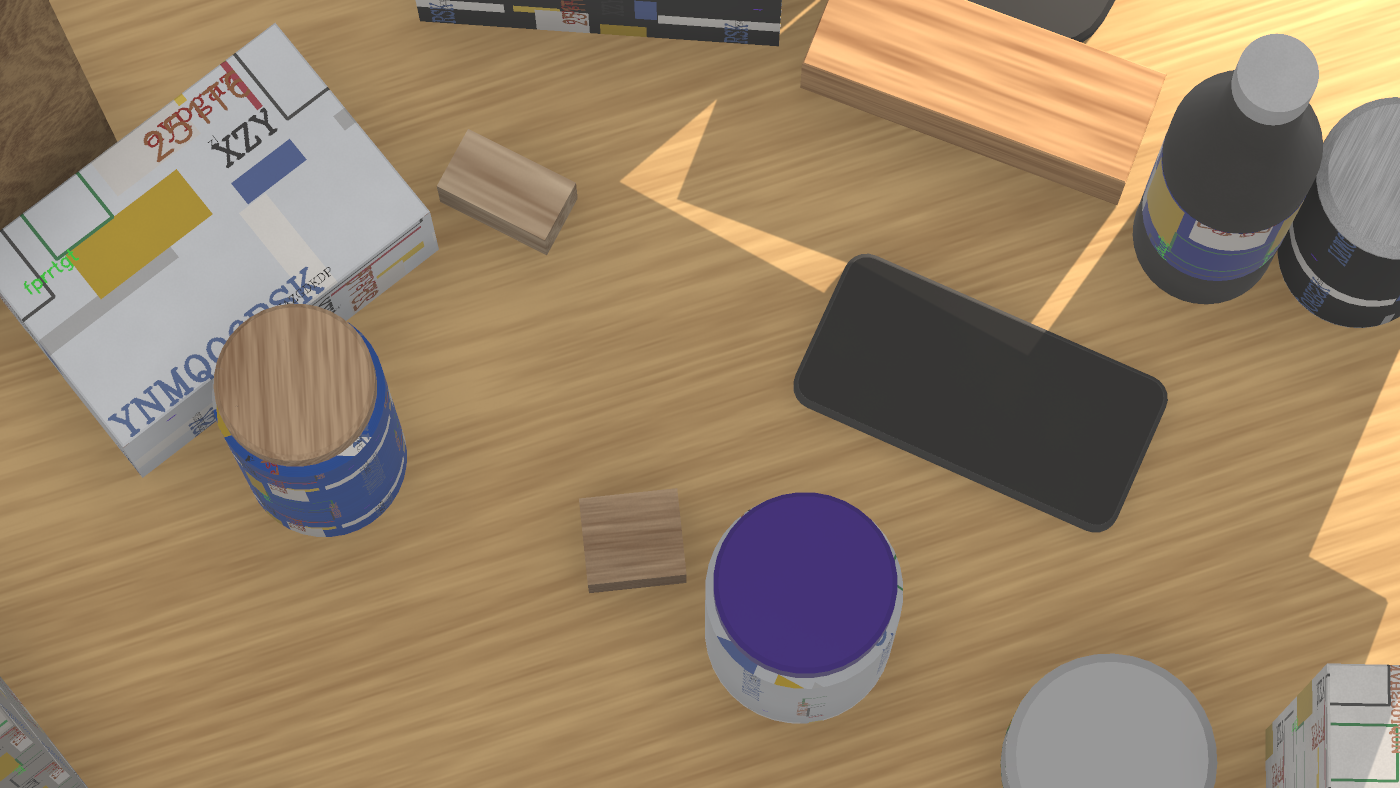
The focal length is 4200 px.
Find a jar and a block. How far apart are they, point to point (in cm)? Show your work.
Jar: at (802, 607), depth ≈ 160.7 cm
Block: at (988, 86), depth ≈ 174.0 cm
Offset across the image ≈ 22.4 cm
Depth offset = 174.0 - 160.7 = 13.3 cm
Distance = √(offset across the image² + depth offset²) = √(22.4² + 13.3²) = 26.1 cm
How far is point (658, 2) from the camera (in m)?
1.733
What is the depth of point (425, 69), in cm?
177.8
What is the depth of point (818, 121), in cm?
177.3
